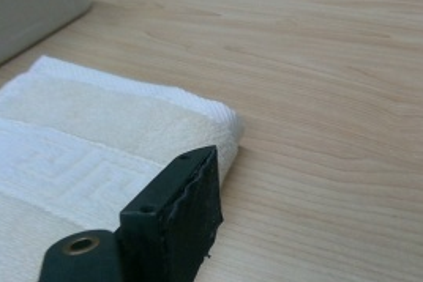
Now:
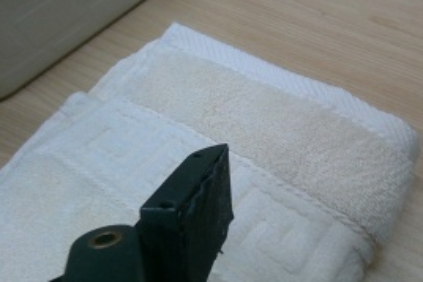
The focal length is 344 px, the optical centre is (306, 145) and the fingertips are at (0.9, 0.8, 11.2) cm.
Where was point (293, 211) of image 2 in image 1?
[133, 171]
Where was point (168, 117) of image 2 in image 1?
[34, 124]
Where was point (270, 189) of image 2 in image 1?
[117, 160]
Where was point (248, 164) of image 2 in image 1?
[101, 146]
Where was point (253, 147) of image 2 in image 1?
[105, 134]
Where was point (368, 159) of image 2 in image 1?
[192, 129]
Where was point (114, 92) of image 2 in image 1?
out of view
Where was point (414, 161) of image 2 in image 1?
[237, 133]
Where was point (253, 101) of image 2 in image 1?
[107, 104]
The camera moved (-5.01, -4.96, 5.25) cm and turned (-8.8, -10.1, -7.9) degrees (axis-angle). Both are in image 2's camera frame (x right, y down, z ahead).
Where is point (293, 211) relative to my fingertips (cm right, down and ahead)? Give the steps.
Match in image 1: (133, 171)
Lens distortion: small
With the camera's turn undone = (133, 171) rotated by (8.8, 10.1, 7.9) degrees = (204, 100)
Parallax in y = 100 - 211 = -111 px
Pixels from centre = 100 - 145 = -45 px
Depth = (focal length × move down - pixels from centre × move ahead) / parallax = (344 × (-4.96) - (-45) × 5.25) / (-111) = (-1706.24 - (-236.25)) / (-111) = -1469.99 / (-111) = 13.2 cm
Right of the camera = (x - centre x) × depth / focal length = (293 - 306) × 13.2 / 344 = -0.5 cm
Down from the camera = (y - centre y) × depth / focal length = (211 - 145) × 13.2 / 344 = 2.5 cm
Offset = (right, down, depth) - fingertips = (-0.5, 2.5, 13.2) - (0.9, 0.8, 11.2) = (-1.4, 1.7, 2.0) cm
Between the fingers? no
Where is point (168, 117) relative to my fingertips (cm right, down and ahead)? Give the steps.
Match in image 1: (34, 124)
Lens distortion: small
With the camera's turn undone = (34, 124) rotated by (8.8, 10.1, 7.9) degrees = (124, 45)
Parallax in y = 45 - 117 = -72 px
Pixels from centre = 45 - 145 = -100 px
Depth = (focal length × move down - pixels from centre × move ahead) / parallax = (344 × (-4.96) - (-100) × 5.25) / (-72) = (-1706.24 - (-525)) / (-72) = -1181.24 / (-72) = 16.4 cm
Right of the camera = (x - centre x) × depth / focal length = (168 - 306) × 16.4 / 344 = -6.6 cm
Down from the camera = (y - centre y) × depth / focal length = (117 - 145) × 16.4 / 344 = -1.3 cm
Offset = (right, down, depth) - fingertips = (-6.6, -1.3, 16.4) - (0.9, 0.8, 11.2) = (-7.5, -2.1, 5.2) cm
Between the fingers? no
